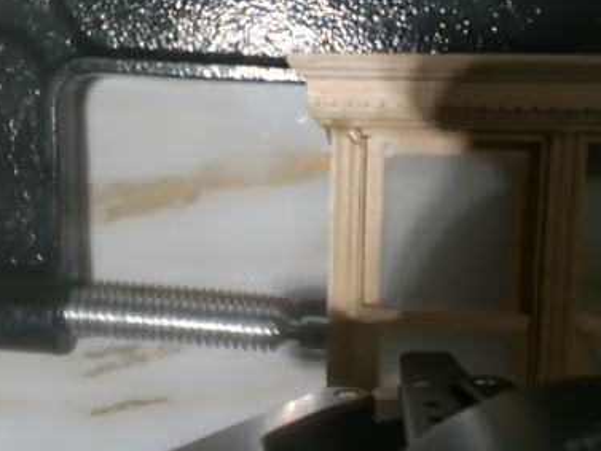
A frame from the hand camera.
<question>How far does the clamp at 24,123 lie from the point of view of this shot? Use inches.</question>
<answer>The clamp at 24,123 sits about 9.1 in away.</answer>
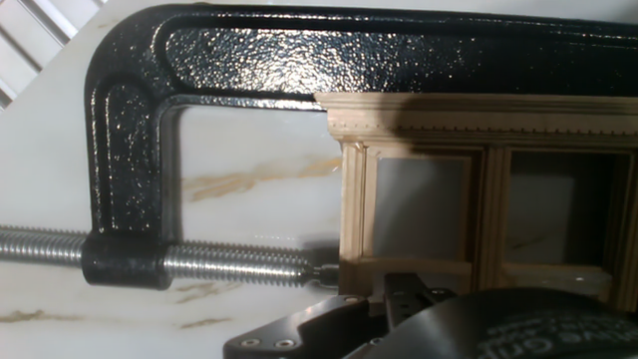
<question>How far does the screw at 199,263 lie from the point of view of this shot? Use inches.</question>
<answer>The screw at 199,263 sits about 8.8 in away.</answer>
